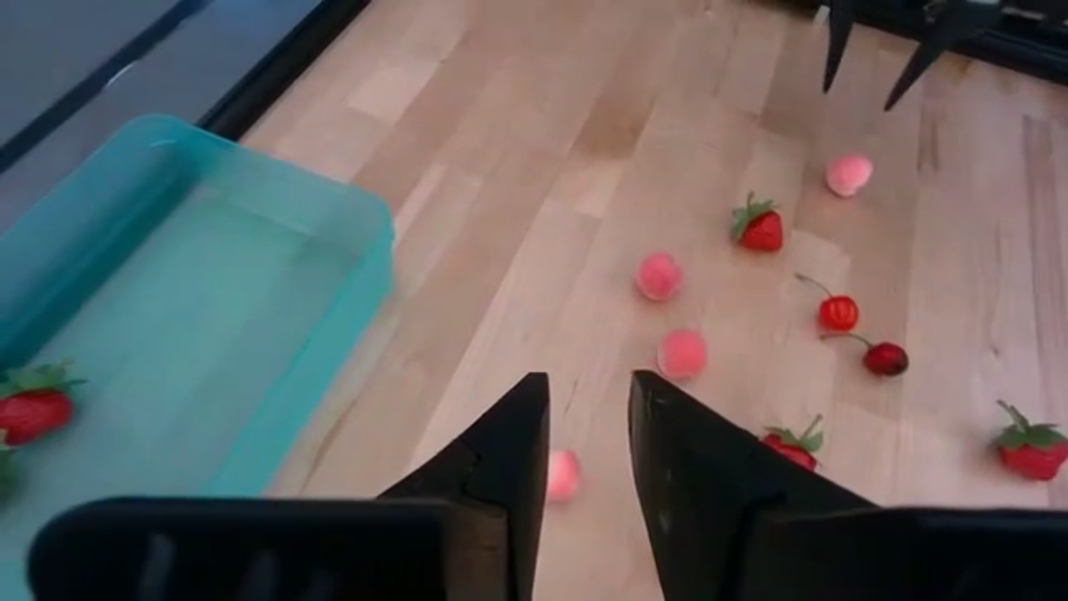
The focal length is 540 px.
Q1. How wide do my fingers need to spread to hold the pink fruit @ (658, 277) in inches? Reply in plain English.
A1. My estimate is 1 inch.

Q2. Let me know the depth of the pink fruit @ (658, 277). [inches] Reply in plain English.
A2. The camera is 14 inches from the pink fruit @ (658, 277).

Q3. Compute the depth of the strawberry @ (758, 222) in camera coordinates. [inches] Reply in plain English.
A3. It's roughly 15 inches from the lens.

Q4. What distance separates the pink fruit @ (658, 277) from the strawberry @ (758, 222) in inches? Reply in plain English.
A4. I'd say 4 inches.

